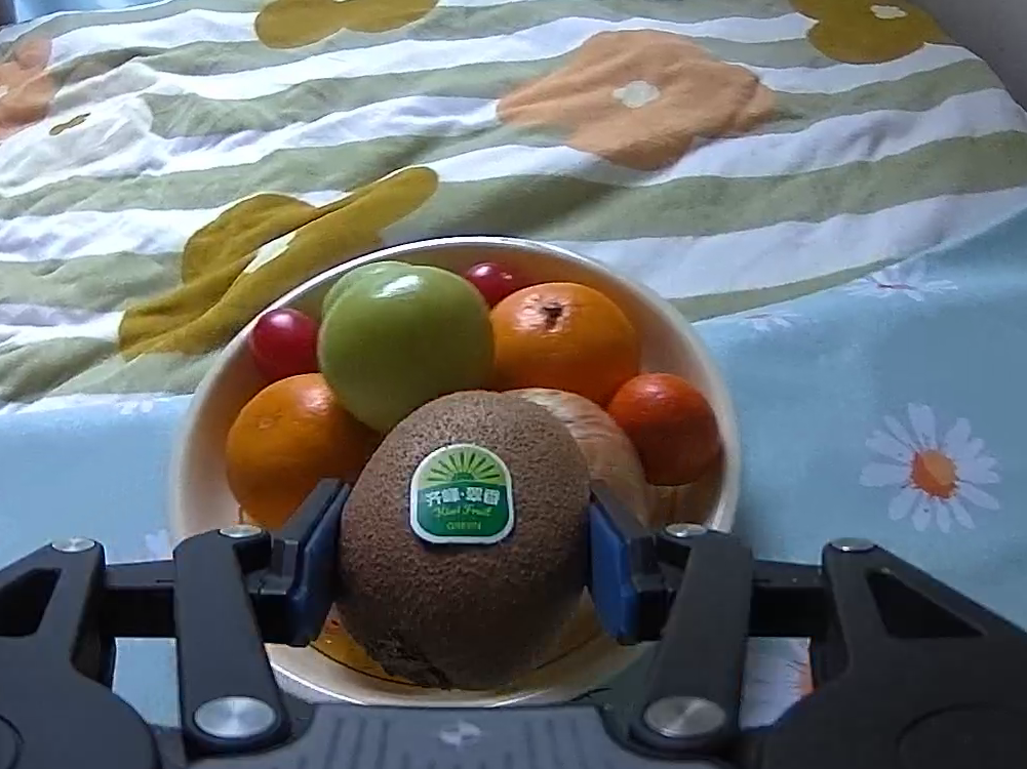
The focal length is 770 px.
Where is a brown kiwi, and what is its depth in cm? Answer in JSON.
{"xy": [448, 616], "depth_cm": 11.2}
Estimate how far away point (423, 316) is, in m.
0.232
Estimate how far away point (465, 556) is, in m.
0.114
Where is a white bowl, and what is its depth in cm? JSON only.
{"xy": [203, 500], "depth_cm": 26.3}
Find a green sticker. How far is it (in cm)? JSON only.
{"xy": [460, 487], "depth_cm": 12.1}
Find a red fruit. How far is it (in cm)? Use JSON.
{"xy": [283, 334], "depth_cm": 29.1}
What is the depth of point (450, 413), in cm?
13.5
